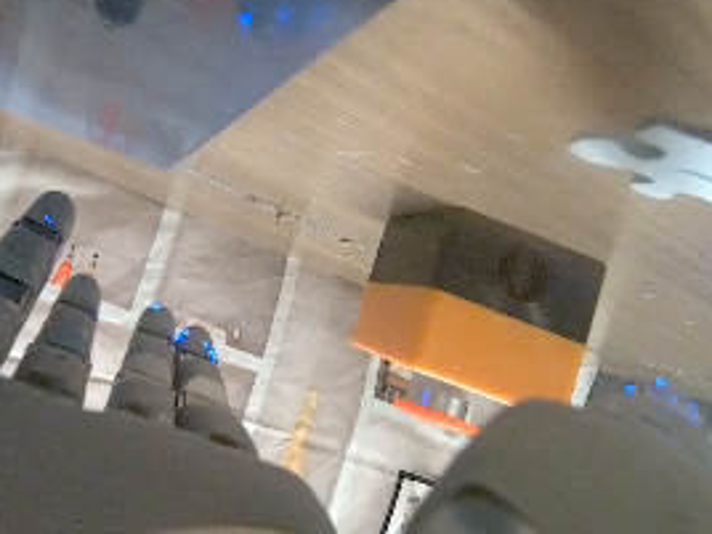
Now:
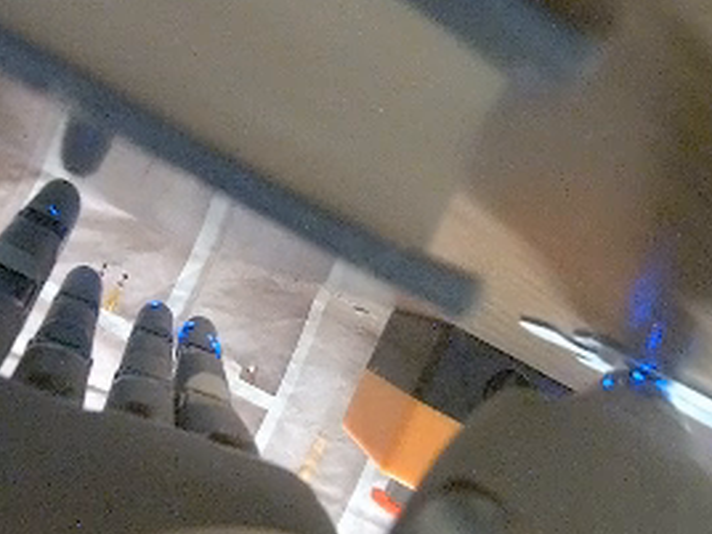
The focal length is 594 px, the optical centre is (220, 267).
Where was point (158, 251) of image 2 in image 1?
[126, 225]
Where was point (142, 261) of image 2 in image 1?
[110, 238]
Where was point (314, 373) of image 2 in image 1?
[298, 328]
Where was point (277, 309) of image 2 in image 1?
[254, 270]
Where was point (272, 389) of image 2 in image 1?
[258, 351]
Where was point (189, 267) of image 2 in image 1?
[161, 237]
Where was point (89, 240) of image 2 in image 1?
hidden
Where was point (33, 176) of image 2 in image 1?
out of view
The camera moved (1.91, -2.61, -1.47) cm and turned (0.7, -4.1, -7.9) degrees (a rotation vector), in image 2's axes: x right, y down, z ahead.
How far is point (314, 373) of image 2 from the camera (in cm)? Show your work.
In image 1: (298, 328)
Lens distortion: small, but non-square pixels can throw off triangulation
Depth ≈ 73.9 cm
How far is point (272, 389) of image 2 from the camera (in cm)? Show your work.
In image 1: (258, 351)
Lens distortion: small, but non-square pixels can throw off triangulation
Depth ≈ 71.8 cm
